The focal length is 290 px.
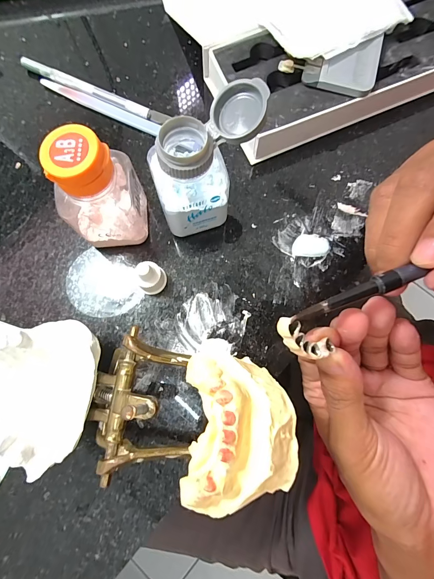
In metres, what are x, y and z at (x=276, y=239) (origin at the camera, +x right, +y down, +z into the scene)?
(0.042, -0.036, 0.203)

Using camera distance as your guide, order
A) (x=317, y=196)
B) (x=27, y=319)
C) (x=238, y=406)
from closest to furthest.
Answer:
1. (x=238, y=406)
2. (x=27, y=319)
3. (x=317, y=196)

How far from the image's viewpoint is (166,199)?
0.552 ft

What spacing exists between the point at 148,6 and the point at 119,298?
0.26 m

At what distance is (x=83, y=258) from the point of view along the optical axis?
19.8 cm

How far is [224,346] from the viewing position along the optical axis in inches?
7.27

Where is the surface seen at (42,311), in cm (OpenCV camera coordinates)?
(-11.5, 1.4, 18.8)

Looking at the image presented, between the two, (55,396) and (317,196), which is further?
(317,196)

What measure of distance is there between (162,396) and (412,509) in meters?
0.14

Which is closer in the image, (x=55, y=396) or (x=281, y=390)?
(x=281, y=390)

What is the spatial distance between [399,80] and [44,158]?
9.56 inches

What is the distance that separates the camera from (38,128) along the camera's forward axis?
221 millimetres

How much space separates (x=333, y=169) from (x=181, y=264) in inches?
5.36

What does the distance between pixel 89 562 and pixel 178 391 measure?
0.326 feet

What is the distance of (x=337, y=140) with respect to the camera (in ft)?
0.73

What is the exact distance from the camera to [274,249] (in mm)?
201

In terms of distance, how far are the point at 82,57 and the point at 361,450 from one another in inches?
13.52

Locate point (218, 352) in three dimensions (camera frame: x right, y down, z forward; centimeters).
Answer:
(0.1, 4.0, 18.4)

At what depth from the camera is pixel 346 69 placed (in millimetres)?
199

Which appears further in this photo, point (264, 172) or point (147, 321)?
point (264, 172)

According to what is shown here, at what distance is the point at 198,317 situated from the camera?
189mm

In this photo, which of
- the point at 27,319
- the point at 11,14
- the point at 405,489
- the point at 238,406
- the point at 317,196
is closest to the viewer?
the point at 238,406

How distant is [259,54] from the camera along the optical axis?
0.22m
